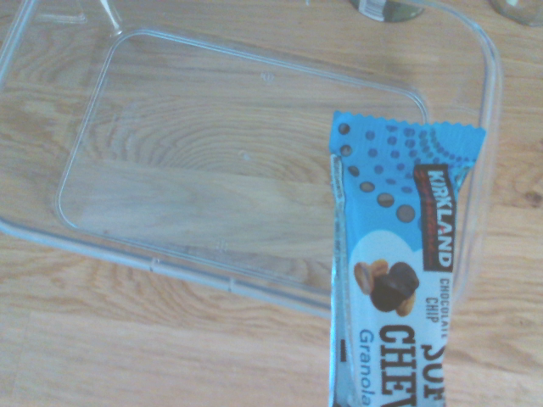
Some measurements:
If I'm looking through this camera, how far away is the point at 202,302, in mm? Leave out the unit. 339
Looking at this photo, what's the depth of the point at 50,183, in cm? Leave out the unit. 36.2
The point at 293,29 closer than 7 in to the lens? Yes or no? no
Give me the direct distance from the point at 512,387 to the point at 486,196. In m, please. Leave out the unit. 0.124
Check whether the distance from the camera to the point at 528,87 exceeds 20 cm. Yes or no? yes
